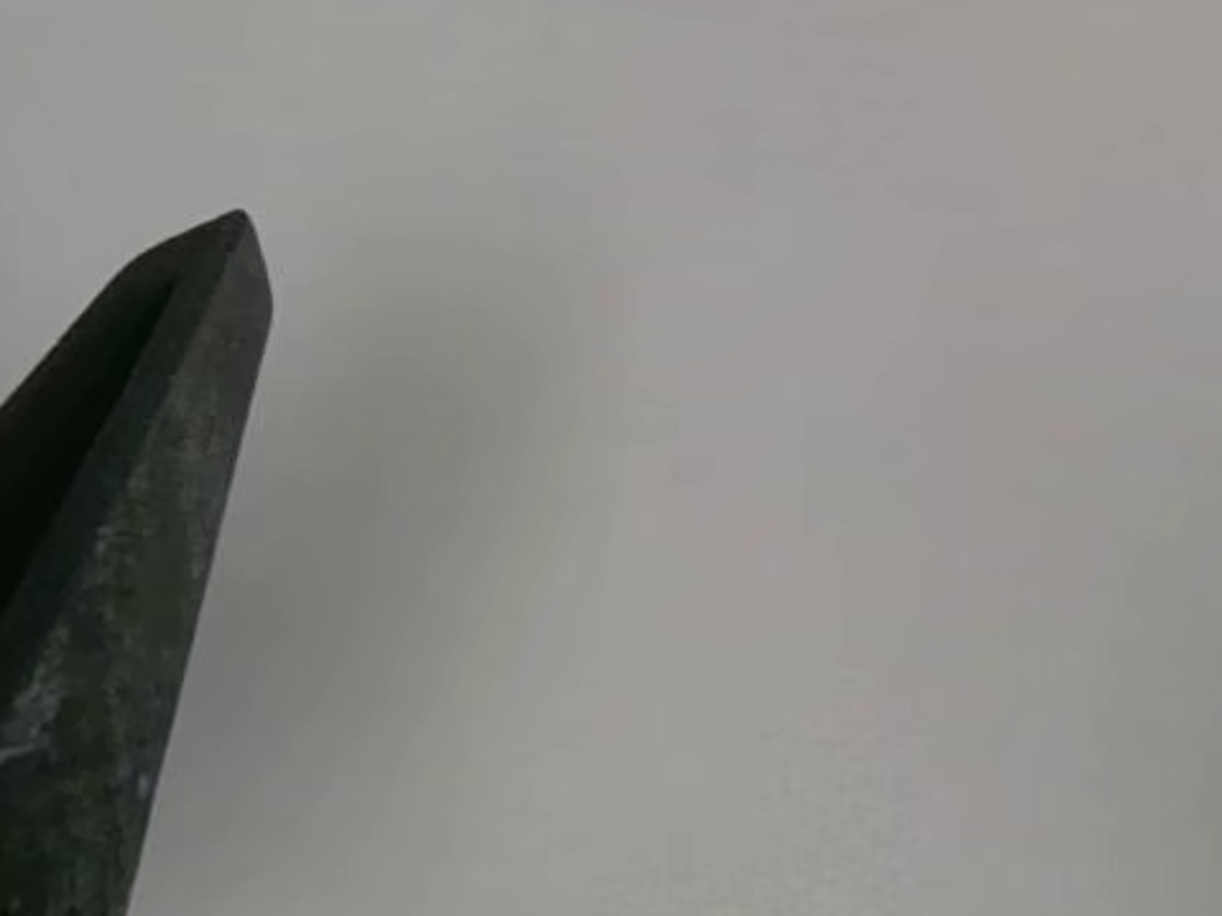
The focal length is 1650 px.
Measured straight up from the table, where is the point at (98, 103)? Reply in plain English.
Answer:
It's 0.0 cm up.
